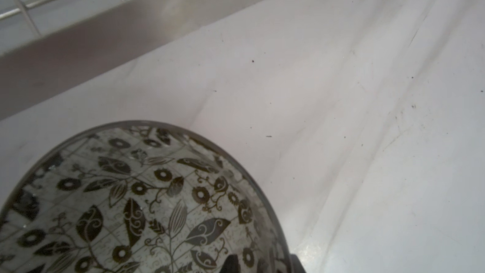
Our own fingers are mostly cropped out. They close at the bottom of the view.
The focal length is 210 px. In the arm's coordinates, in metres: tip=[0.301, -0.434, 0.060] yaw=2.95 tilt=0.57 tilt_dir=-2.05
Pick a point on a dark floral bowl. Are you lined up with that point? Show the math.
Dark floral bowl: at (122, 226)
Spot straight below the gripper: (257, 263)
Error right in the image ≈ -0.068 m
Error up in the image ≈ 0.015 m
Image right, in the arm's axes = (cos(yaw), sin(yaw)) = (cos(2.95), sin(2.95)) = (-0.982, 0.190)
Image up, in the arm's axes = (-sin(yaw), cos(yaw)) = (-0.190, -0.982)
Move = error right × image right + error up × image up = -0.068 × (-0.982, 0.190) + 0.015 × (-0.190, -0.982) = (0.064, -0.028) m
Goal = tip + move = (0.301, -0.434) + (0.064, -0.028) = (0.365, -0.462) m
Length of the move = √(0.064² + (-0.028)²) = 0.070 m
Lined up (within 0.02 m)? 0.070 ≥ 0.02, so no
